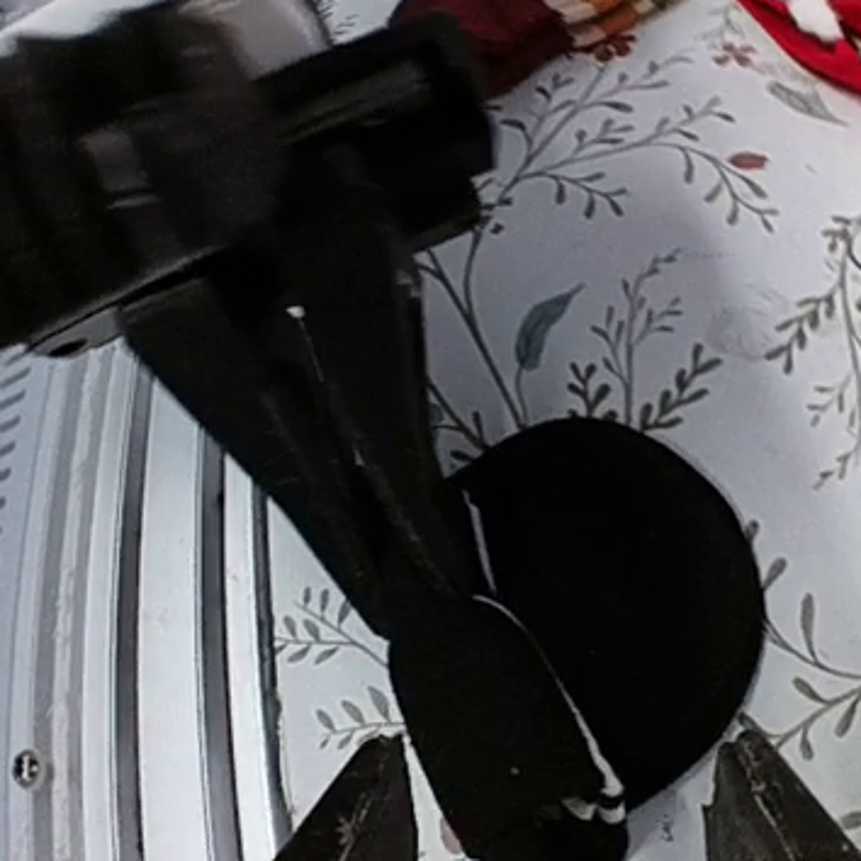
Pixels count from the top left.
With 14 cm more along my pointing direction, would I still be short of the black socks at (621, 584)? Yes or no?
no
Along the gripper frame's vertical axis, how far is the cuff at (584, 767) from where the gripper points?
down 0.033 m
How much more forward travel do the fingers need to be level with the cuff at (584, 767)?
about 0.024 m
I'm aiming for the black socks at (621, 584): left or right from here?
right
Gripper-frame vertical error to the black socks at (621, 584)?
down 0.023 m
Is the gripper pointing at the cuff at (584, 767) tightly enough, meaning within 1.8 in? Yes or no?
yes
